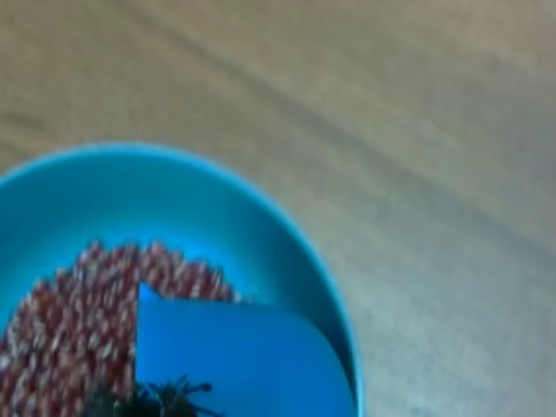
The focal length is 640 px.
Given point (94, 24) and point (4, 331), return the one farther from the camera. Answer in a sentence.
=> The more distant is point (94, 24).
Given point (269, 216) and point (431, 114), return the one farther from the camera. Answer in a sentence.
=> The more distant is point (431, 114).
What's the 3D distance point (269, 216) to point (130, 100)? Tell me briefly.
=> Somewhere around 158 mm.
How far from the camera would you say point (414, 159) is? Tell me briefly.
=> Roughly 342 mm from the viewpoint.
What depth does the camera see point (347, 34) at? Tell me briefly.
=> Estimated at 365 mm.
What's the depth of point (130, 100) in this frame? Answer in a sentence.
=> I'd estimate 347 mm.
